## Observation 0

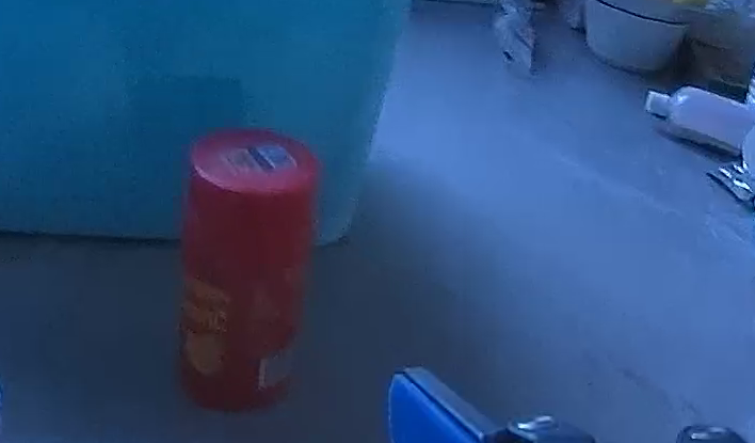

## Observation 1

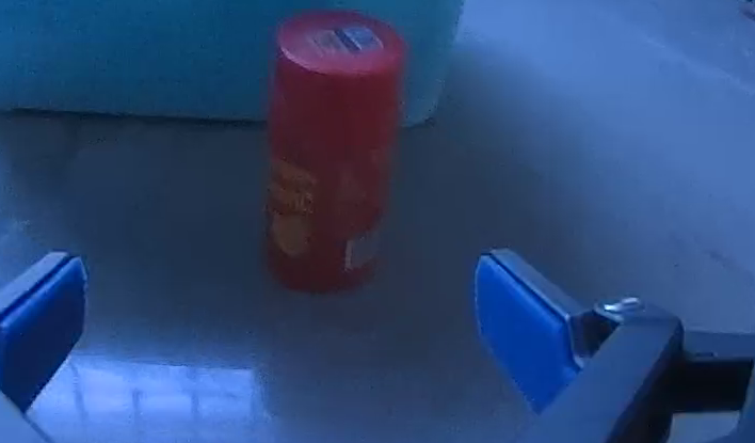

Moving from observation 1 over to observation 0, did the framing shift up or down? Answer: up
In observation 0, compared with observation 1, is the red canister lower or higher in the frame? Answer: lower
